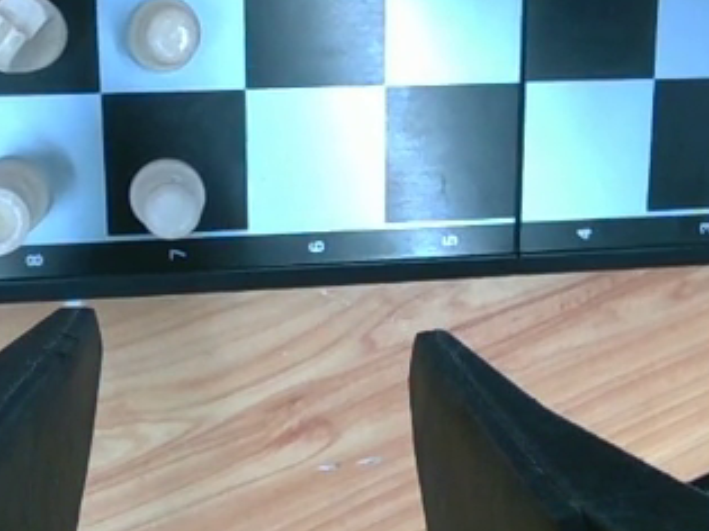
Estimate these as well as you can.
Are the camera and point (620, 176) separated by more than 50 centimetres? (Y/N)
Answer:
N
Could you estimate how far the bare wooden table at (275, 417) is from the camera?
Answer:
24.8 centimetres
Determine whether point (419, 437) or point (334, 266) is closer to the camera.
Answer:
point (419, 437)
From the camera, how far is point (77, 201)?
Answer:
20.9 centimetres
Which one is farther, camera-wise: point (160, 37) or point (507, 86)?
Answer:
point (507, 86)
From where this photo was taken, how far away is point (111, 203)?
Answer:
21.1 centimetres
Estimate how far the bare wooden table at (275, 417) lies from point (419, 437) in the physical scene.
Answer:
11.0 centimetres
